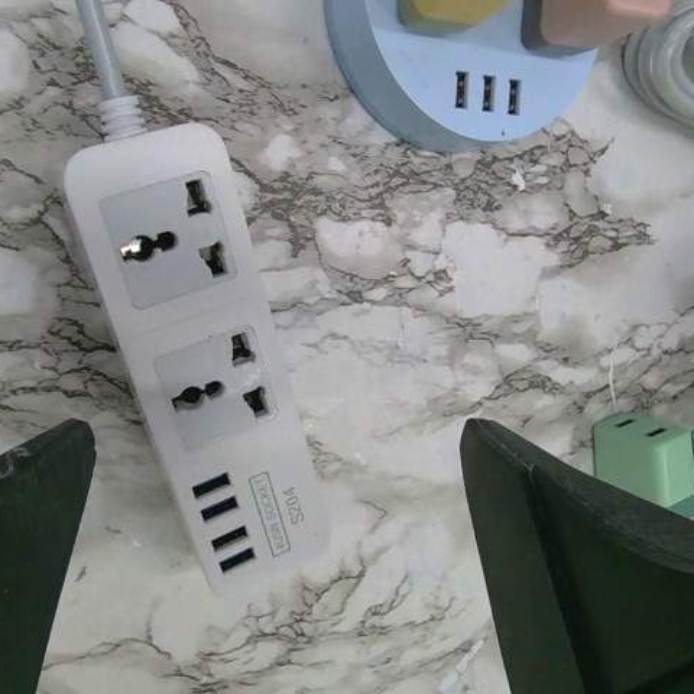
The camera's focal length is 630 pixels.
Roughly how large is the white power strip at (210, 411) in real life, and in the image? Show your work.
Real size ~ 15.6 cm
Endpoints: (134, 136), (259, 586)
Size in pixels = sqrt((259 - 134)**2 + (586 - 136)**2) = 467 px
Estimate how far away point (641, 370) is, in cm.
32.8
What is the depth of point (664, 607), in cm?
6.8
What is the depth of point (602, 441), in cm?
31.6
